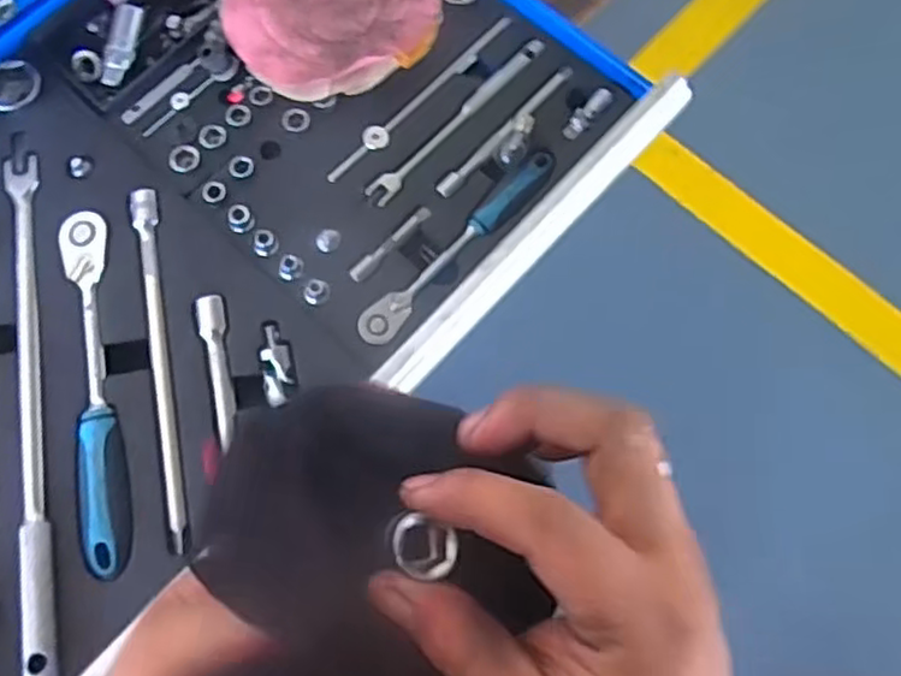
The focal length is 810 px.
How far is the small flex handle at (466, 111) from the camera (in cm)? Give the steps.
Endpoints: (376, 201), (540, 41)
Actual span ≈ 17.1 cm
Span in the image = √((540 - 376)² + (201 - 41)²) = 229 px
Depth = focal length · actual span / span in the image = 810 · 17.1 / 229 = 60.5 cm
